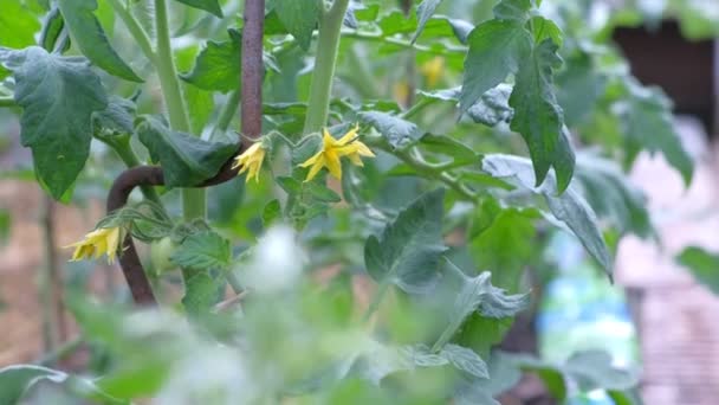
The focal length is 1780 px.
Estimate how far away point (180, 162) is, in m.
0.753
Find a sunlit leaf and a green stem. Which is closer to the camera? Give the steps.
Sunlit leaf: at (182, 153), depth ≈ 75.3 cm
Green stem: at (406, 43), depth ≈ 90.3 cm
Compare the depths: 75.3 < 90.3
Closer: sunlit leaf
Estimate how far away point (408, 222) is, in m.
0.804
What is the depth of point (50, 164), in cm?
73.1
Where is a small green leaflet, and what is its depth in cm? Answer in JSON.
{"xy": [541, 113], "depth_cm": 72.8}
